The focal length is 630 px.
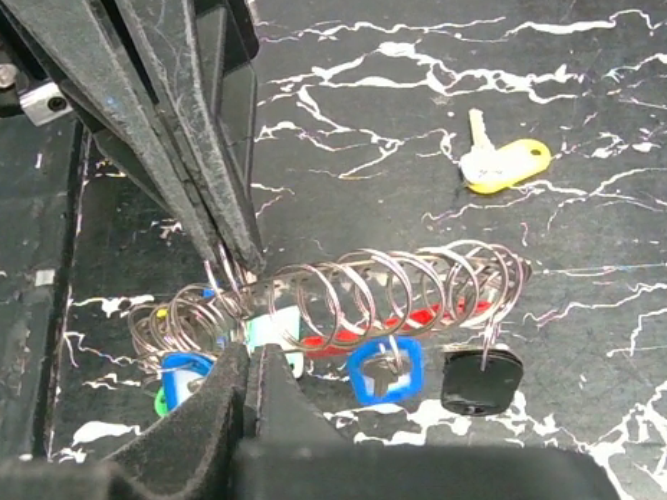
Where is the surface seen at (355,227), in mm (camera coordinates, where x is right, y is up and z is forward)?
(11, 11, 323)

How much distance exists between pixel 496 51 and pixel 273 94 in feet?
0.44

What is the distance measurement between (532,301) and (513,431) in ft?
0.21

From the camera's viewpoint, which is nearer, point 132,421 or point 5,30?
point 5,30

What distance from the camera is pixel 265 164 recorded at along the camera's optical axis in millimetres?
345

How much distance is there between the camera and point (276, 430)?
87 millimetres

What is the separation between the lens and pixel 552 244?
0.32 metres

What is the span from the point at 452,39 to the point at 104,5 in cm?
27.6

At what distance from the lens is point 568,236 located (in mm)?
318

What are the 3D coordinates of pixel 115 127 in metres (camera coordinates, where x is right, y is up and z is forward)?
(-0.051, 0.029, 0.143)

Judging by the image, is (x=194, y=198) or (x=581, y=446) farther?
(x=581, y=446)

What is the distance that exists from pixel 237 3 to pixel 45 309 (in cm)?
19.9

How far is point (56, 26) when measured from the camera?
13.5cm

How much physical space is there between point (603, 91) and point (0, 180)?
0.34 meters

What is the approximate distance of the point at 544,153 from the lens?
1.116ft

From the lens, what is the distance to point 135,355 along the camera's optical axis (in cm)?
29.1

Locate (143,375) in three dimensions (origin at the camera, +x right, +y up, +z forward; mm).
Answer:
(-90, -60, 286)

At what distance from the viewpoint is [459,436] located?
27.2 centimetres

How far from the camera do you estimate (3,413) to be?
281 mm

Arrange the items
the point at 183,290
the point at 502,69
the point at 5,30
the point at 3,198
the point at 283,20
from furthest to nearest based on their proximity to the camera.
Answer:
the point at 283,20 → the point at 502,69 → the point at 3,198 → the point at 183,290 → the point at 5,30

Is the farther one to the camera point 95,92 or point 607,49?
point 607,49

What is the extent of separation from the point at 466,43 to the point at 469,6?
0.107 ft

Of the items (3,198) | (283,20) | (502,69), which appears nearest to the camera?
(3,198)
